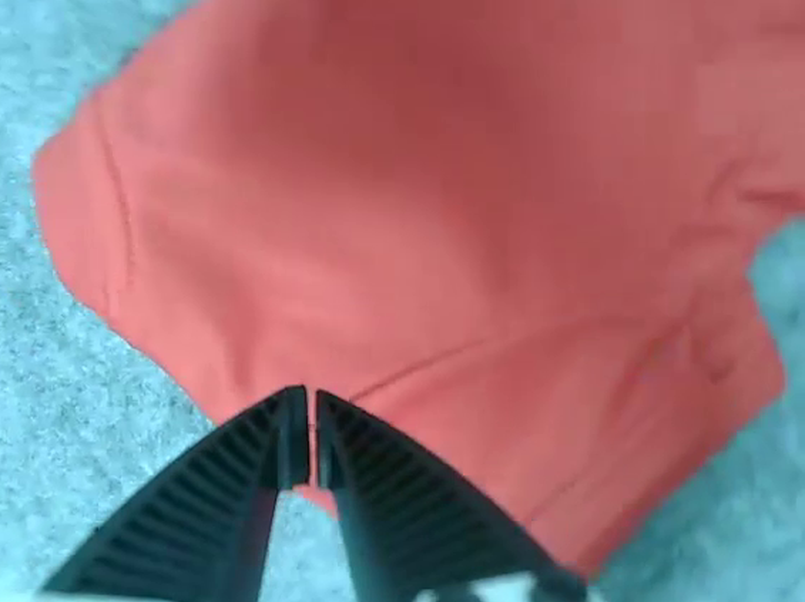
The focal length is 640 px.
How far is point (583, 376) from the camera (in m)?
0.18
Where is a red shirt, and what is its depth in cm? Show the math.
Position in the image: (435, 224)
Edges: (56, 263), (750, 263)
Span in pixels = 750 - 56 = 694 px
Physical span ~ 21.0 cm
Distance = focal length * physical span / span in pixels = 640 * 21.0 / 694 = 19.4 cm
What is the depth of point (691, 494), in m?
0.20
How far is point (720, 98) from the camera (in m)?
0.17
